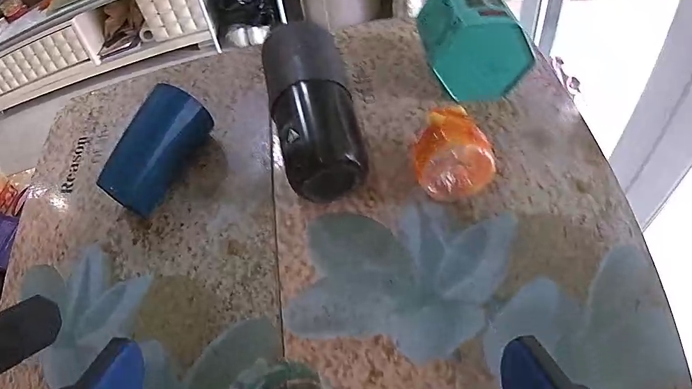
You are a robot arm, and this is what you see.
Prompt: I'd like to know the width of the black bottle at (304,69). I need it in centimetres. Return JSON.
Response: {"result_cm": 6.7}

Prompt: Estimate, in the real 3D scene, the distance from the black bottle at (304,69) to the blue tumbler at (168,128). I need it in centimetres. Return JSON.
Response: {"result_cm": 13.5}

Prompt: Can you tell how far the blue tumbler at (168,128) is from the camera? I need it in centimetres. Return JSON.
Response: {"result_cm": 37.0}

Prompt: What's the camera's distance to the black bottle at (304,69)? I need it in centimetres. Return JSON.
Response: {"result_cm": 35.7}

